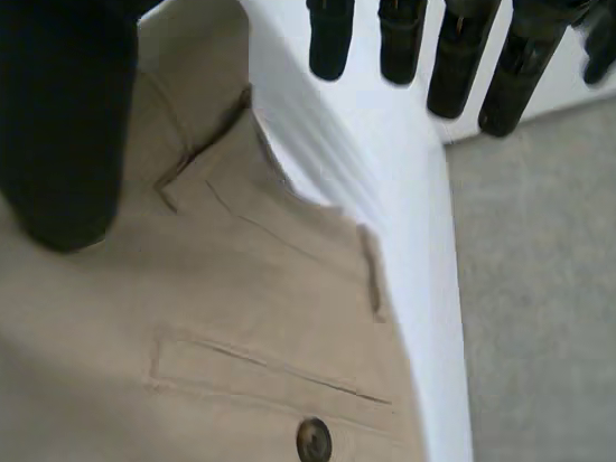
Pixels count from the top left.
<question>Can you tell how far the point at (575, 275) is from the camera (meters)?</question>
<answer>0.640</answer>
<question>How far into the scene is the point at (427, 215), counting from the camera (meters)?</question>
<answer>0.678</answer>
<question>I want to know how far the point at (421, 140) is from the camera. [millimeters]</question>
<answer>741</answer>
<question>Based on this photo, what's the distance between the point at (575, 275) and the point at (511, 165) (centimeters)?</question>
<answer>24.6</answer>
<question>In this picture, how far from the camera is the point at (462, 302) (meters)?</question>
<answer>0.709</answer>
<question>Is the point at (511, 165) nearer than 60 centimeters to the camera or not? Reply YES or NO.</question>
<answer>NO.</answer>
